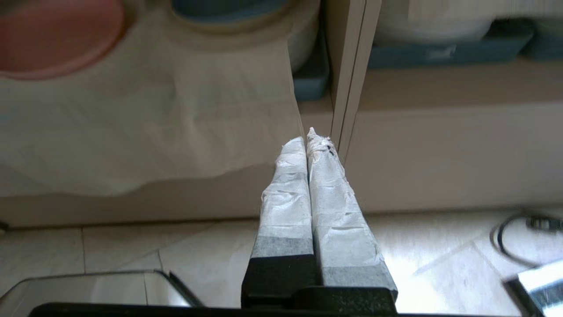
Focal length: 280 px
**Question:** Tell me how far into the scene pixel (488,209) sits, measured from the camera.
**Answer:** About 73.8 centimetres.

**Question:** Is the blue tray at (310,75) in excess of 90 centimetres from the lens? Yes or no?
**Answer:** No.

**Question:** How far off is pixel (403,76) from pixel (488,209)?
**Answer:** About 53.2 centimetres.

**Question:** So how far is the blue tray at (310,75) from pixel (88,142)?
**Answer:** About 34.4 centimetres.

**Question:** How far away from the viewer does pixel (507,82) sit?
**Answer:** About 42.7 centimetres.

**Question:** How far from the camera would you say pixel (403,76) is?
**Answer:** About 43.5 centimetres.

**Question:** how far is pixel (507,82) from pixel (178,74) in real life
**Answer:** About 48.2 centimetres.

